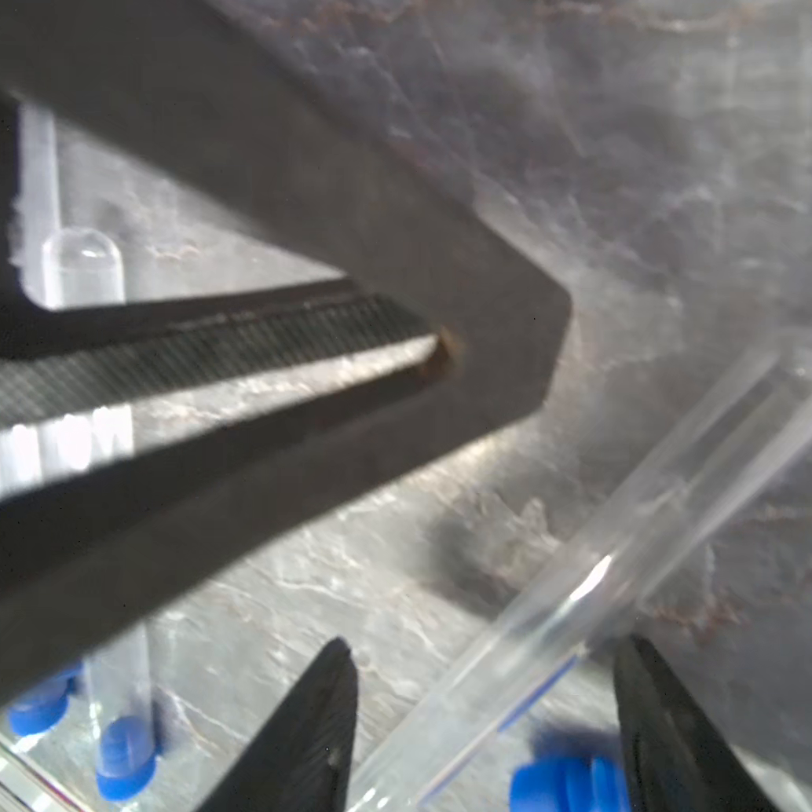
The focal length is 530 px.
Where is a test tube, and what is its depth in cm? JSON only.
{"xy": [779, 400], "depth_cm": 7.7}
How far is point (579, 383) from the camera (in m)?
0.087
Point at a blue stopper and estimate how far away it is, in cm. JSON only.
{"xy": [125, 754], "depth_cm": 15.8}
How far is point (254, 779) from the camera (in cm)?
6.5
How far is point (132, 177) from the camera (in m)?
0.111
